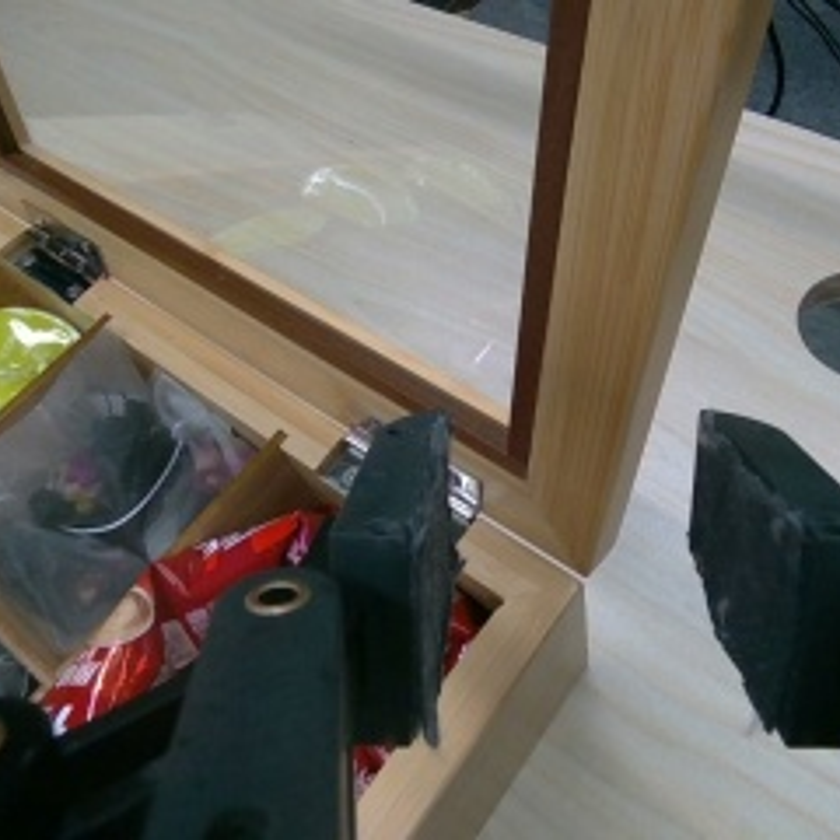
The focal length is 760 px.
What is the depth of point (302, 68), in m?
0.383
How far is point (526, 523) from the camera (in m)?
0.161
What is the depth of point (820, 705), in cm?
7.3
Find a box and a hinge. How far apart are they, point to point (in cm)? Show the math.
Box: pixel (299, 369), depth ≈ 18.3 cm
Hinge: pixel (61, 260), depth ≈ 22.6 cm
Gap across the image ≈ 9.0 cm
Depth gap = 22.6 − 18.3 = 4.3 cm
Total distance = √(gap across the image² + depth gap²) = √(9.0² + 4.3²) = 10.0 cm
